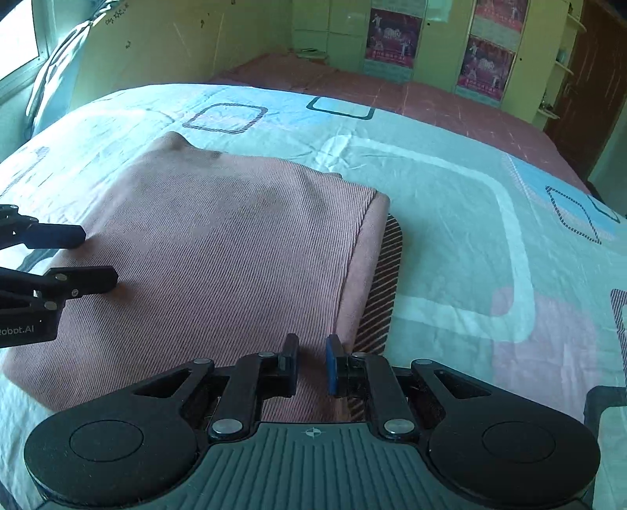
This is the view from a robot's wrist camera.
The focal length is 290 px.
Comparing point (x=208, y=52) with point (x=149, y=134), the object at greater depth is point (x=208, y=52).
Seen from the camera, point (x=492, y=273) lies at a depth of 236mm.
Checking point (x=443, y=395) against point (x=184, y=157), the farther from the camera turns out to be point (x=184, y=157).
The distance between the lens and point (x=349, y=163) is 323mm.
The straight-line distance between point (x=349, y=163) and point (x=443, y=395) is 302mm.
The z-distance from the camera to point (x=405, y=188) is 301mm.
The segment joining point (x=208, y=52) and point (x=405, y=188) has a length of 1368mm.
